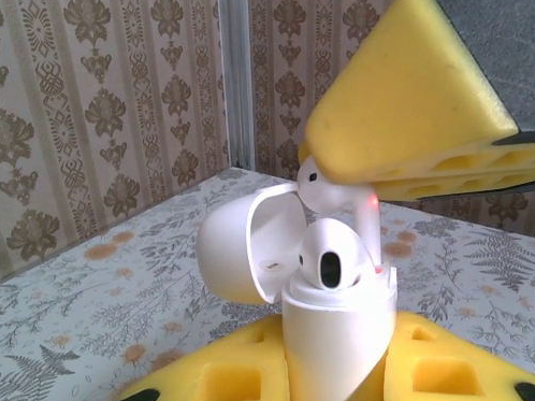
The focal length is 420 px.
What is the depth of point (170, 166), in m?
0.760
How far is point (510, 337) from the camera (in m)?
0.445
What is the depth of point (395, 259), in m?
0.574
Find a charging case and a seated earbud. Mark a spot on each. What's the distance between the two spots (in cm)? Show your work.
Charging case: at (334, 357), depth ≈ 6.9 cm
Seated earbud: at (330, 255), depth ≈ 7.1 cm
Offset in the image plane ≈ 1.6 cm
Depth offset = 7.1 - 6.9 = 0.2 cm
Distance = √(offset in the image plane² + depth offset²) = √(1.6² + 0.2²) = 1.6 cm
